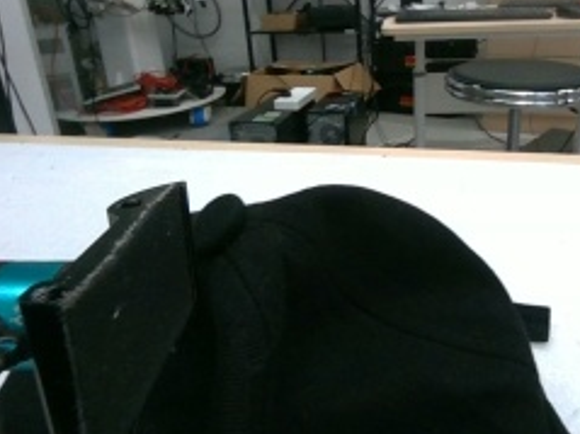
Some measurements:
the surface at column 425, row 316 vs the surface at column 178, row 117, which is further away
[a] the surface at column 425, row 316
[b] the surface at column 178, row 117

b

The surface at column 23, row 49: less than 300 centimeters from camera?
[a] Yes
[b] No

a

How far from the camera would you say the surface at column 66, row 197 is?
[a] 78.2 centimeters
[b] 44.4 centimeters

b

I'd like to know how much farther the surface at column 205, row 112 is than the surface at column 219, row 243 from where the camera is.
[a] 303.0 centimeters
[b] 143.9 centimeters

a

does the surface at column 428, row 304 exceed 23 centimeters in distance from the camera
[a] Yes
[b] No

b

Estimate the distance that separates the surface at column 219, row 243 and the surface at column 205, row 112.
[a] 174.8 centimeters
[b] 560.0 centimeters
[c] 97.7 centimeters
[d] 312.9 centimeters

d

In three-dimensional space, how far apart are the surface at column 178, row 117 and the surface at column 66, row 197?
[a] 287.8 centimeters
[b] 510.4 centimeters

a

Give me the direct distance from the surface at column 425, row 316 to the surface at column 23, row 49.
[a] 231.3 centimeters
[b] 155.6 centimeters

a

